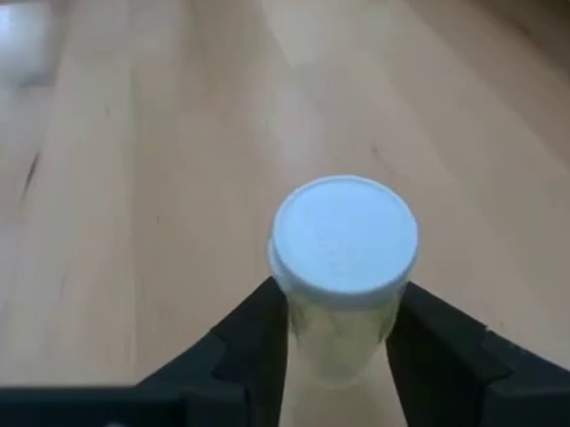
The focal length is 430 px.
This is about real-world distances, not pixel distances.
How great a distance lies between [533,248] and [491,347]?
0.346 ft

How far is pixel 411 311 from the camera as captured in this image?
0.285 feet

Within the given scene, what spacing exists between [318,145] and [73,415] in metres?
0.178

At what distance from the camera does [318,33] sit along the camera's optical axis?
0.274 metres

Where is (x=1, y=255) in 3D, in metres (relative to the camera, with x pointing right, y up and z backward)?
(-0.120, -0.018, -0.185)

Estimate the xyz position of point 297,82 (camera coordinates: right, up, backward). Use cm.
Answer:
(0.7, 7.4, -24.1)

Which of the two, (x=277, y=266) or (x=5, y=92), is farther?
(x=5, y=92)

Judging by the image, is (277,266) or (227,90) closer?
(277,266)

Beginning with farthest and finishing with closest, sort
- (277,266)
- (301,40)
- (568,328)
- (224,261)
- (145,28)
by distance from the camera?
(145,28) → (301,40) → (224,261) → (568,328) → (277,266)

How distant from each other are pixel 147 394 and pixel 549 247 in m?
0.158

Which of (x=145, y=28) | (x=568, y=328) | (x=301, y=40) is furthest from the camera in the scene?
(x=145, y=28)

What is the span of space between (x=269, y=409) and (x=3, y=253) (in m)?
0.163

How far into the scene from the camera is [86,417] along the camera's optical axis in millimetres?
36

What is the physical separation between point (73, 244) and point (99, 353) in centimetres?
5.6

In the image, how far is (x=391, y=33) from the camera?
0.263 meters

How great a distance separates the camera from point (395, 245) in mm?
78

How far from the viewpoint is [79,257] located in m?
0.178

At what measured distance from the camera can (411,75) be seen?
231mm

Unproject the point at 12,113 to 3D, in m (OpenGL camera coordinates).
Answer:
(-0.161, 0.059, -0.258)

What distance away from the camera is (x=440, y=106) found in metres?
0.211

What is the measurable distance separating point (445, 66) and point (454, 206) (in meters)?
0.103

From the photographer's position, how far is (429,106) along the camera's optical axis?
21.2 centimetres
